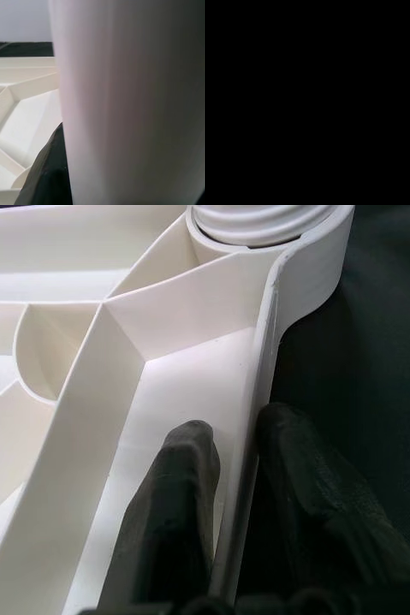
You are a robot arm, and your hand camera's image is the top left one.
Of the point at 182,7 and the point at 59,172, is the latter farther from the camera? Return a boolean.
True
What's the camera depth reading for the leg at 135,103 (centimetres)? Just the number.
4.7
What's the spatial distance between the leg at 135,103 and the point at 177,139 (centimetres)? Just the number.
1.7
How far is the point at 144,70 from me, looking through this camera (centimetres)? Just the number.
4.4
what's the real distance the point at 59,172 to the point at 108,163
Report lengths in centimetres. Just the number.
1.9
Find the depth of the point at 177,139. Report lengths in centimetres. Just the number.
5.0
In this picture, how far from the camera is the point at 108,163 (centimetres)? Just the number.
5.6
